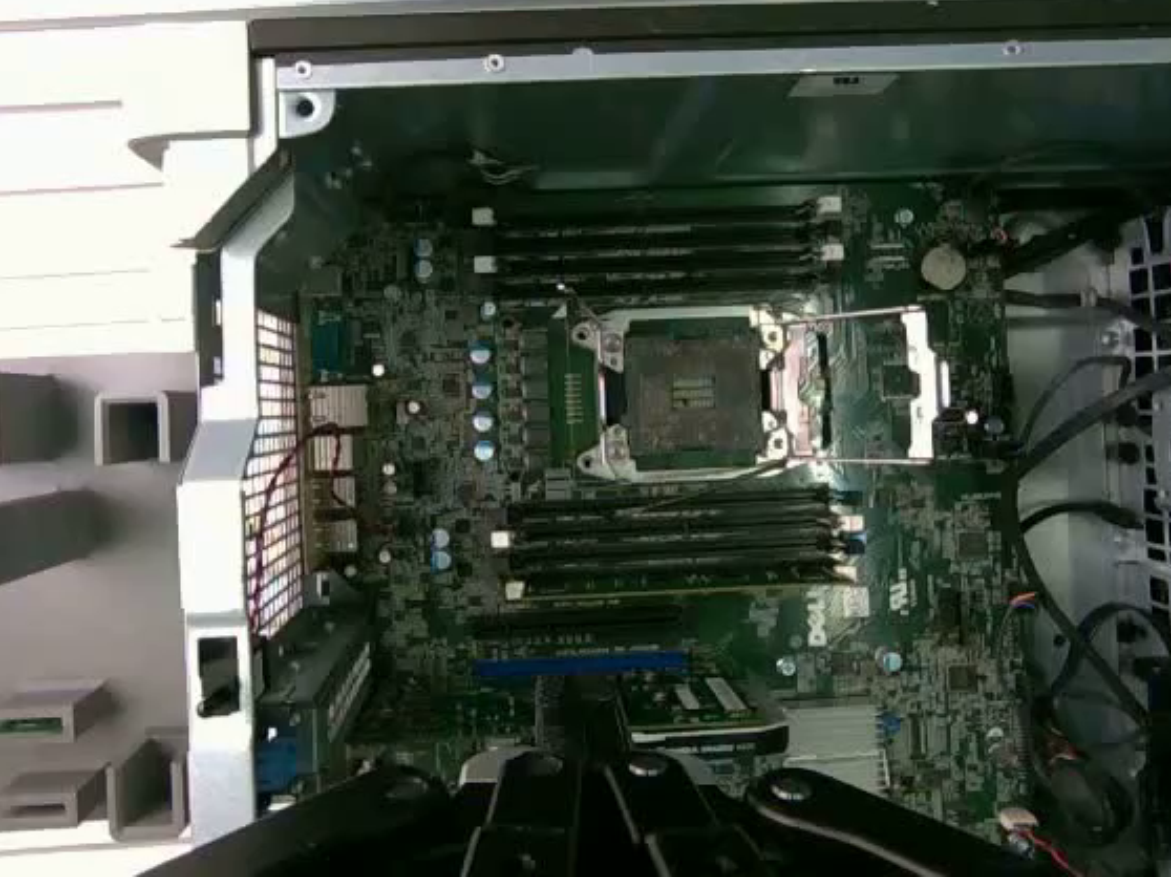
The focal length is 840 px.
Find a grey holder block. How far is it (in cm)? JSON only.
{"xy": [38, 798], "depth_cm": 34.5}
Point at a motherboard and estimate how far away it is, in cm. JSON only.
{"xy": [664, 441], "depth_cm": 36.1}
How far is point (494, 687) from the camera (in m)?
0.347
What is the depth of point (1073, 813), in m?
0.351
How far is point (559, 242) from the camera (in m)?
0.363
